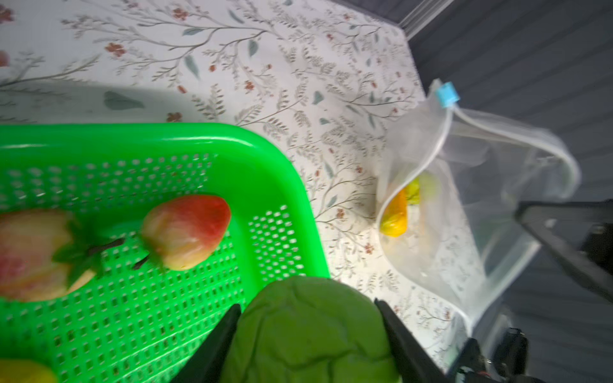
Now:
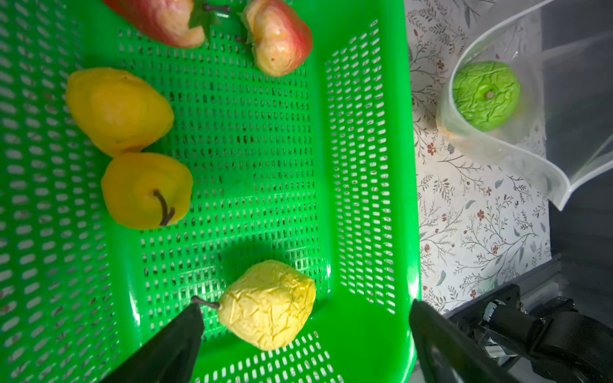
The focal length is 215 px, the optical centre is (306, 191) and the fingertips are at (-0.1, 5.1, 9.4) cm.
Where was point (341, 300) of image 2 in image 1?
out of view
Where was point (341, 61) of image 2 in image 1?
[261, 226]
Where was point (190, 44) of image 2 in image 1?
[74, 290]
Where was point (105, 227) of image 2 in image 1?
out of view
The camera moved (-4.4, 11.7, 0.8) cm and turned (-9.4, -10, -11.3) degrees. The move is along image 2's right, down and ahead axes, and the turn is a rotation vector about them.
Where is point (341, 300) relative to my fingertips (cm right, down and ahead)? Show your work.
Same point in image 1: out of view, so can't triangulate
Depth ≈ 24.8 cm
Right of the camera ≈ 4.1 cm
Down from the camera ≈ 11.7 cm
Offset = (right, down, depth) − fingertips = (4.1, 11.7, 24.8) − (-0.1, 5.1, 9.4) = (4.2, 6.6, 15.4) cm
Between the fingers? no
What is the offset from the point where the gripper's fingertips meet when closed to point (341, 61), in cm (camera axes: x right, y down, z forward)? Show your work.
Same point in image 1: (261, 226)
Lens distortion: small, but non-square pixels can throw off triangulation
Depth ≈ 21.9 cm
Right of the camera ≈ 3.5 cm
Down from the camera ≈ -12.4 cm
Offset = (right, down, depth) − fingertips = (3.5, -12.4, 21.9) − (-0.1, 5.1, 9.4) = (3.6, -17.5, 12.5) cm
Between the fingers? no
